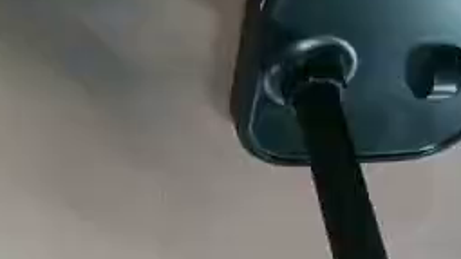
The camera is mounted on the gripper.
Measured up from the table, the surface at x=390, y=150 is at 0.7 inches.
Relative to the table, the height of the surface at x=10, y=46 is 0.0 inches.
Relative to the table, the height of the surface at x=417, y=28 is 0.7 inches.
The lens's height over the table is 8.1 inches.
